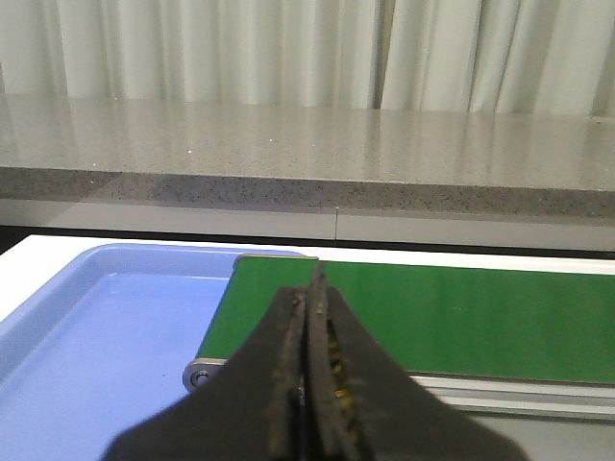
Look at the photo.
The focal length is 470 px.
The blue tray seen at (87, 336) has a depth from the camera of 43.3 centimeters.
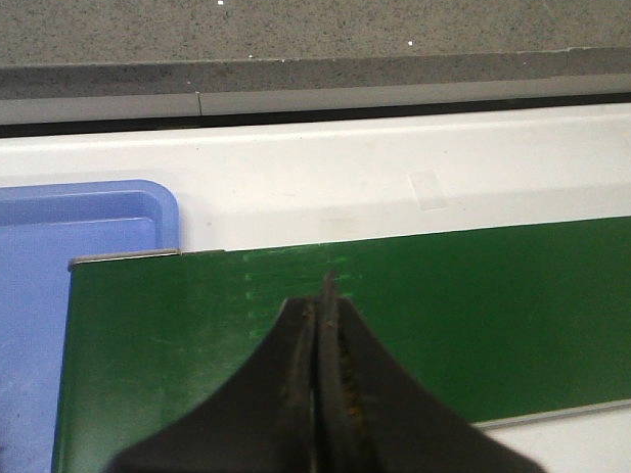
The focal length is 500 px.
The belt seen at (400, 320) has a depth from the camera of 38.2 centimeters.
